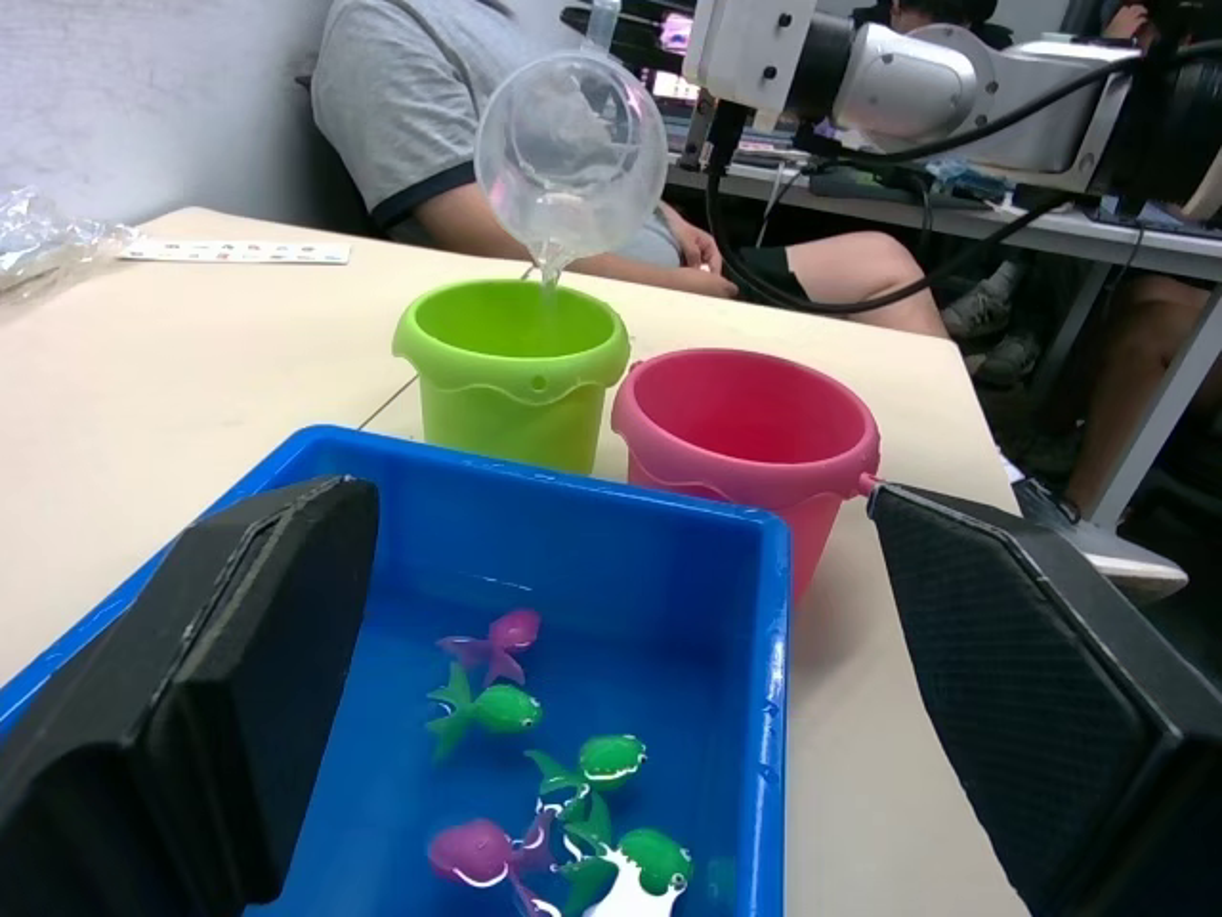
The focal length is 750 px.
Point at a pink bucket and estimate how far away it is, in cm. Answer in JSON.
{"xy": [745, 428], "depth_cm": 38.6}
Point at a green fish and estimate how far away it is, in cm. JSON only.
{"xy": [506, 711], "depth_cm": 25.5}
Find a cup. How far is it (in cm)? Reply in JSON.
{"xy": [516, 363], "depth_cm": 34.6}
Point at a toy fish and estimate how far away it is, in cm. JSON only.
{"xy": [516, 631], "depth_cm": 28.8}
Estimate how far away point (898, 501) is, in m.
0.092
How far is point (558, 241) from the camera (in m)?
0.387
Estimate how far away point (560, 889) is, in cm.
21.7
